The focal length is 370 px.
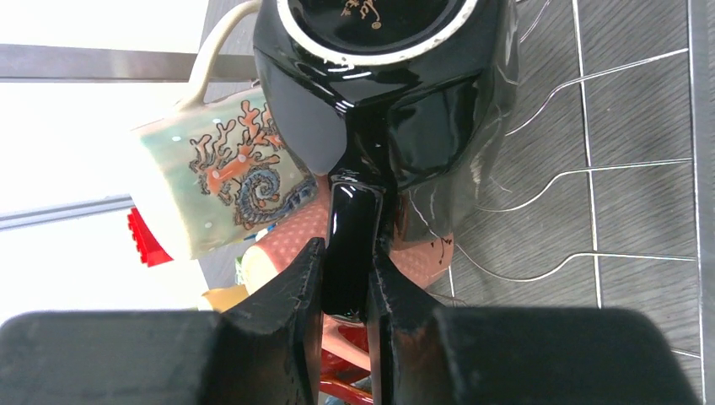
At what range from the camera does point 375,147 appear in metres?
0.10

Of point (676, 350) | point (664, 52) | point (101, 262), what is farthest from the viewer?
point (101, 262)

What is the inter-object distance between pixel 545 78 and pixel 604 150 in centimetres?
5.2

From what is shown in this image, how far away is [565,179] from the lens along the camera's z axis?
0.21 metres

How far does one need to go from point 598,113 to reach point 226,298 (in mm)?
439

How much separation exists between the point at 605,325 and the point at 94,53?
0.29m

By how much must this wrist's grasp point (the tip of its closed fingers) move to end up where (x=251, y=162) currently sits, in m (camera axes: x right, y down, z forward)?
(-0.049, -0.041, 0.037)

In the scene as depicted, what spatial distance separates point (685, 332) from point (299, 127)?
213 mm

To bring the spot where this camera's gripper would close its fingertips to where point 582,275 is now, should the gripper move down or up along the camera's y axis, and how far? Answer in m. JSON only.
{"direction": "down", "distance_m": 0.022}

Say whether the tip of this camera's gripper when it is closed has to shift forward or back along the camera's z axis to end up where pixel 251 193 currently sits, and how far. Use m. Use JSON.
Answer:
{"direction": "forward", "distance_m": 0.039}

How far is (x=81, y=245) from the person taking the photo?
2.646 feet

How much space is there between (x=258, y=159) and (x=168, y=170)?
0.140 ft

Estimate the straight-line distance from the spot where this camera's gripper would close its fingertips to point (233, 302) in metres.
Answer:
0.36

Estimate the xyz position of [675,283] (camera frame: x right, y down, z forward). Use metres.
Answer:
(0.160, 0.038, 0.179)

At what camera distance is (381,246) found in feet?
0.42

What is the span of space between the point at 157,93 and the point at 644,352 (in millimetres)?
775

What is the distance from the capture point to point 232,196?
0.596ft

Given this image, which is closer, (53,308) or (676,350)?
(676,350)

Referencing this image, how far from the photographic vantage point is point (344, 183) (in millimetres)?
114

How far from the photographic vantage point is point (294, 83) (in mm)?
100

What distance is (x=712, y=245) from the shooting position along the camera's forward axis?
0.17m

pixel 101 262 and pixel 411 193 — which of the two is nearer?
pixel 411 193

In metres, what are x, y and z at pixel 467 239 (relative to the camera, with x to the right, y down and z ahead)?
(0.084, 0.024, 0.268)

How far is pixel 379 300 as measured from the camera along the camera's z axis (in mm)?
95

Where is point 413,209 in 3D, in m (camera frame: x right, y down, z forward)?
(0.021, 0.001, 0.126)

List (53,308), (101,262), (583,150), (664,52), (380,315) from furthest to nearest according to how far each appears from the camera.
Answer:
(101,262) > (53,308) > (583,150) > (664,52) > (380,315)

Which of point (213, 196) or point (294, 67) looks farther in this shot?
point (213, 196)
